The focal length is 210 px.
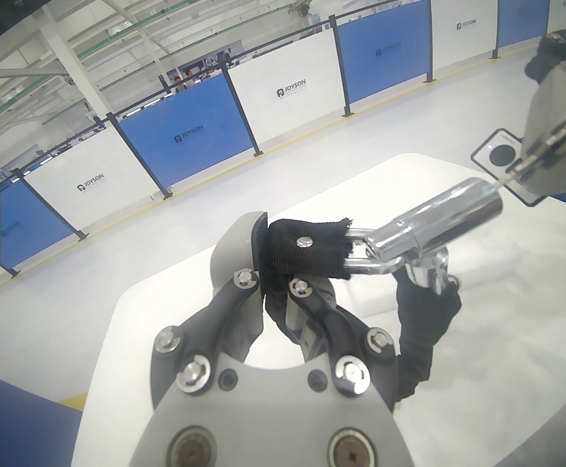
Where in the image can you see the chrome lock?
(442, 217)

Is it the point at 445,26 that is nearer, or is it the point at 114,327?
the point at 114,327

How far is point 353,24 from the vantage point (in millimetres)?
2518

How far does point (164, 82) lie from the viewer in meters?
3.276

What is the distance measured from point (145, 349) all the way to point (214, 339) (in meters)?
0.492

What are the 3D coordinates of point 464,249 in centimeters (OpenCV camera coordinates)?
(32.8, 2.7, 35.1)

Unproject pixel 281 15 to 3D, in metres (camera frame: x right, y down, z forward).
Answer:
(0.118, -3.643, 3.307)

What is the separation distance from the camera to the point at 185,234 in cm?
212.9

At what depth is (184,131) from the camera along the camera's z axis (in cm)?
279.2

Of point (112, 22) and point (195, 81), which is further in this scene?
point (112, 22)

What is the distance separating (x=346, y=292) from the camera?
0.381 m

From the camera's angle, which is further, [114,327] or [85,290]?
[85,290]

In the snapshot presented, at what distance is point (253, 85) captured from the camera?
2.718 m

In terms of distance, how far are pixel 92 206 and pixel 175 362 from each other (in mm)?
3975

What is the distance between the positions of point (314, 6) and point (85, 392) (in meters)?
5.205

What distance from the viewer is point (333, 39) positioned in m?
2.587

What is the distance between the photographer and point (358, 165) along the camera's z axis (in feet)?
6.646

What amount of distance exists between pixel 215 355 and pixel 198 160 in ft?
11.075
